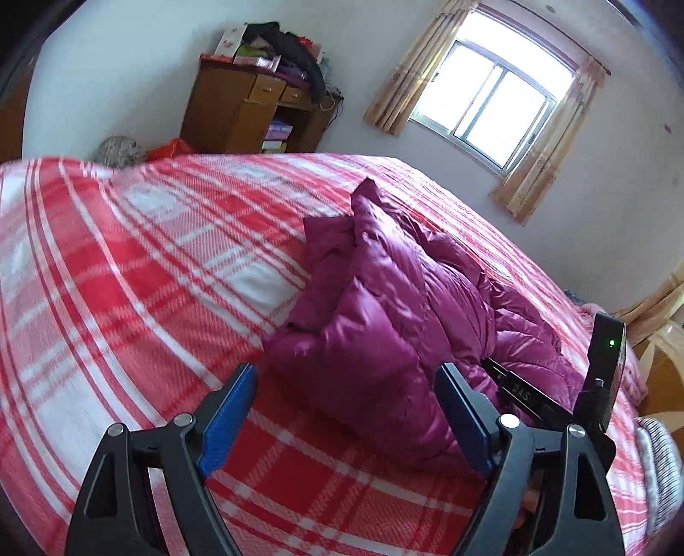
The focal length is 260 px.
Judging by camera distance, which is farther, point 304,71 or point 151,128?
point 304,71

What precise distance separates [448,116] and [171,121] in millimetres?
2140

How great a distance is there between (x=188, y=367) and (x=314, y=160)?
1.588 ft

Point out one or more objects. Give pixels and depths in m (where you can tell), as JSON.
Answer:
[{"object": "wooden dresser", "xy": [248, 110], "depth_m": 1.157}, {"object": "curtained window", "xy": [492, 102]}, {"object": "red plaid bed", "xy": [128, 273], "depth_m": 0.142}]

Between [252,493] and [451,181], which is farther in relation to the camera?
[451,181]

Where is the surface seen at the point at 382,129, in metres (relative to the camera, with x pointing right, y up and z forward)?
(0.308, 1.344, 1.814)

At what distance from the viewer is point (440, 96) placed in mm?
1651

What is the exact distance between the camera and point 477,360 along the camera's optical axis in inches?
8.20

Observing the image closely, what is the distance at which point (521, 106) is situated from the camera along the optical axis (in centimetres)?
137.8

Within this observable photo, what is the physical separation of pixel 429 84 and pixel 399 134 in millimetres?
605

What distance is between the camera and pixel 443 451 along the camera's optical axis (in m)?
0.130

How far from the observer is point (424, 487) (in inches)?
5.30

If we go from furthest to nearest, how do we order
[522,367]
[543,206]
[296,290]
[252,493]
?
[543,206]
[522,367]
[296,290]
[252,493]

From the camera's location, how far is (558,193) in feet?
4.985

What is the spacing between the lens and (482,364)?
9.21 inches

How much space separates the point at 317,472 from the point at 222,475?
0.052m

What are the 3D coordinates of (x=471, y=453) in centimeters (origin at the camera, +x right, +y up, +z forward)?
(4.1, -5.2, 6.7)

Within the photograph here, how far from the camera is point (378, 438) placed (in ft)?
0.440
